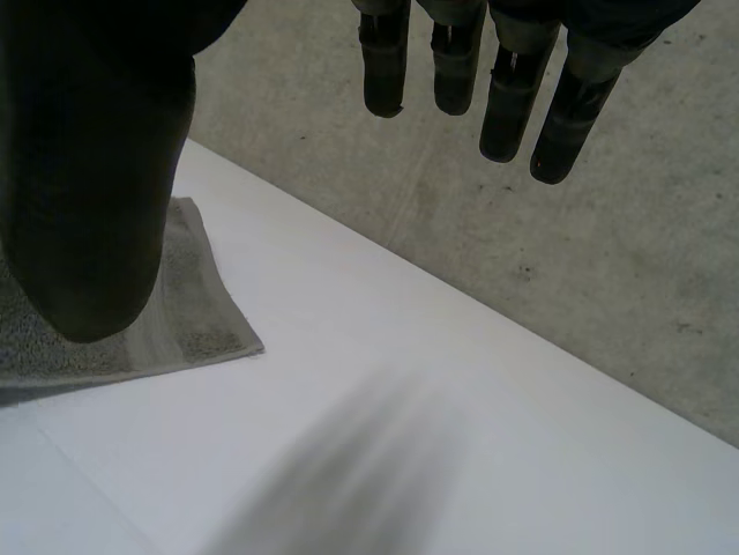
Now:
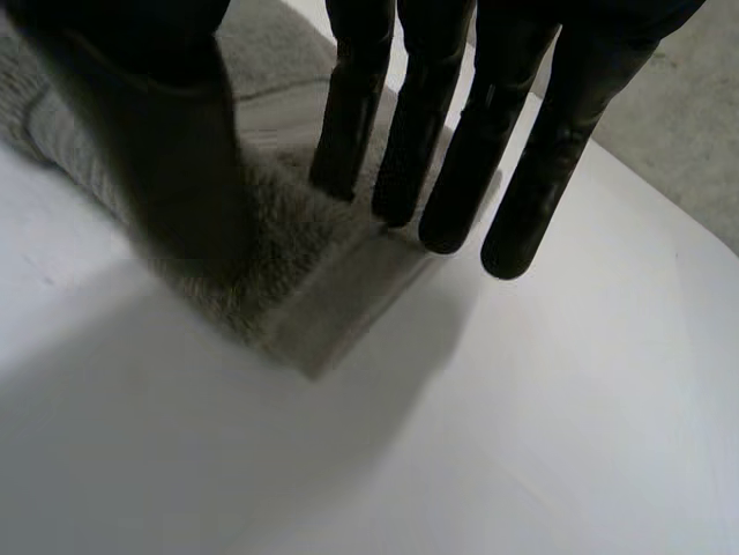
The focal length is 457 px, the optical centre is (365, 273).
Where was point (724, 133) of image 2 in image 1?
out of view
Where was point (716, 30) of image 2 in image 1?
[728, 306]
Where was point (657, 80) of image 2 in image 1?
[688, 344]
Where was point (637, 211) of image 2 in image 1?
[715, 485]
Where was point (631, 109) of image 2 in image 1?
[671, 367]
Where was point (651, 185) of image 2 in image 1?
[713, 434]
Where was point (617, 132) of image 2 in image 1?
[663, 386]
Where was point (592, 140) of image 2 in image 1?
[642, 394]
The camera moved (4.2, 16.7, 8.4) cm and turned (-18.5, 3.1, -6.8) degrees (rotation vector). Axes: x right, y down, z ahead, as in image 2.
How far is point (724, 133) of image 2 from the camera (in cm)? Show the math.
Match in image 1: out of view, so can't triangulate
Estimated depth ≈ 50.9 cm
